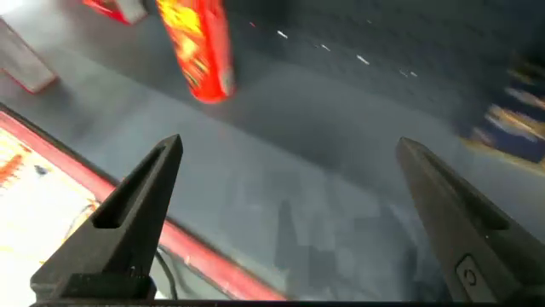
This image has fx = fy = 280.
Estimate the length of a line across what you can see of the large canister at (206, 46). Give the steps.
Actual span ≈ 6.6 cm
Edges: (176, 54), (228, 41)
Apparent span = √((228 − 176)² + (54 − 41)²) = 54 px
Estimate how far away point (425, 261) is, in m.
0.28
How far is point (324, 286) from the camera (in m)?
0.27
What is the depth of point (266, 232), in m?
0.30
